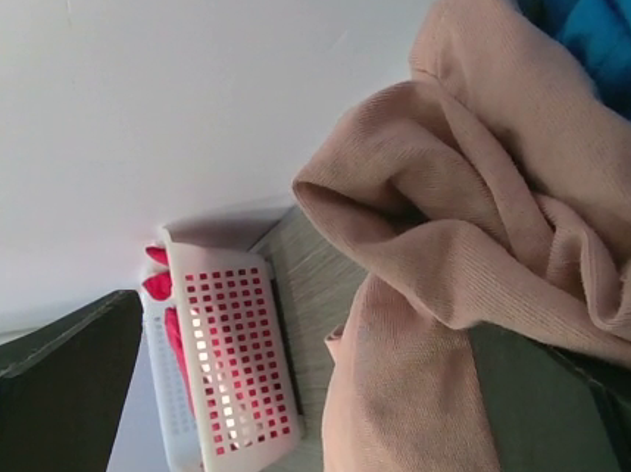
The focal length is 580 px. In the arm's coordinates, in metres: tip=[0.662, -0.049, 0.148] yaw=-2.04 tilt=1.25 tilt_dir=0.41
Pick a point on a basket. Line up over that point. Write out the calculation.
Basket: pixel (244, 425)
Spot straight below the gripper: (362, 291)
Offset right in the picture ≈ -0.320 m
Offset up in the picture ≈ -0.237 m
Picture right, in the arm's axes = (cos(yaw), sin(yaw)) = (cos(-2.04), sin(-2.04)) = (-0.452, -0.892)
Picture up, in the arm's axes = (-sin(yaw), cos(yaw)) = (0.892, -0.452)
Move = offset right × picture right + offset up × picture up = -0.320 × (-0.452, -0.892) + (-0.237) × (0.892, -0.452) = (-0.067, 0.393) m
Target = tip + move = (0.662, -0.049) + (-0.067, 0.393) = (0.595, 0.344) m
Distance to move = √((-0.067)² + 0.393²) = 0.399 m
Lined up before the move (within 0.02 m)? 0.399 ≥ 0.02, so no
